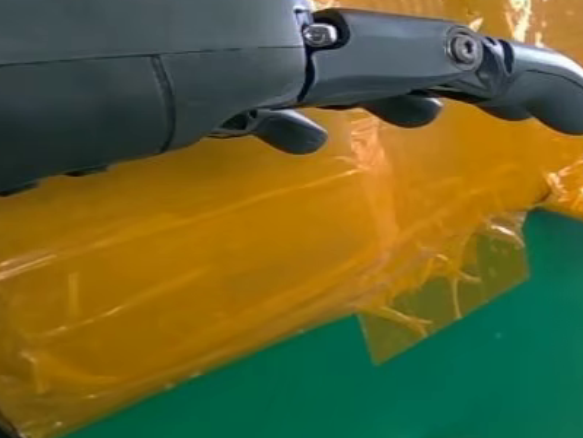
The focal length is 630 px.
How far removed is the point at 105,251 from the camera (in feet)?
0.708

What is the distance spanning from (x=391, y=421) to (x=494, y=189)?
0.116 m

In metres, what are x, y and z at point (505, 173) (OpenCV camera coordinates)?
(0.100, -0.022, 0.284)

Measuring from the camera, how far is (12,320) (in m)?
0.206

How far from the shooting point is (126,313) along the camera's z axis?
219mm

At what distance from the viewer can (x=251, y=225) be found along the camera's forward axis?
23.5cm

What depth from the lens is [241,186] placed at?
233 millimetres

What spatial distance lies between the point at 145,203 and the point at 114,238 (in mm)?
15

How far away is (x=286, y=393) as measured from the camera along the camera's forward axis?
9.79 inches

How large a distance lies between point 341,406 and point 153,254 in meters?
0.101

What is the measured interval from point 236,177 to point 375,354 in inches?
3.78

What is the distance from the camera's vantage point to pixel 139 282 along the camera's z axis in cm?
22.0

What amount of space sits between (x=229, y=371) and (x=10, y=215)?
89 millimetres

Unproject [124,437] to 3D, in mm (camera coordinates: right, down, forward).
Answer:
(-56, 75, 225)

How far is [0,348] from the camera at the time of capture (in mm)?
206

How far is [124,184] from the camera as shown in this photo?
217 mm

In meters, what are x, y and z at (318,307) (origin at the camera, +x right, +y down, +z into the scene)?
(0.011, 0.035, 0.250)

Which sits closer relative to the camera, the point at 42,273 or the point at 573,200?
the point at 42,273
